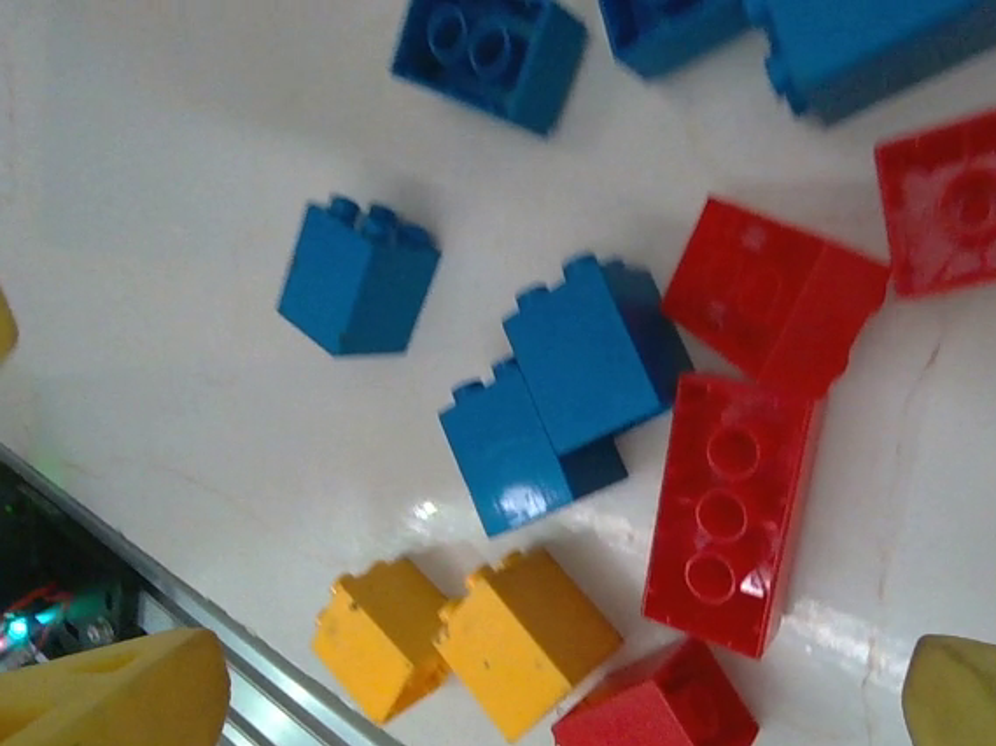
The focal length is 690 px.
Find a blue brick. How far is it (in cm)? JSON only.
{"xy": [359, 275], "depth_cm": 20.4}
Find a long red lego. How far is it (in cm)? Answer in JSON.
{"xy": [741, 438], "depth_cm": 16.2}
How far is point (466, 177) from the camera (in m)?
0.218
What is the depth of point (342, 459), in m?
0.263
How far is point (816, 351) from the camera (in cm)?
14.3
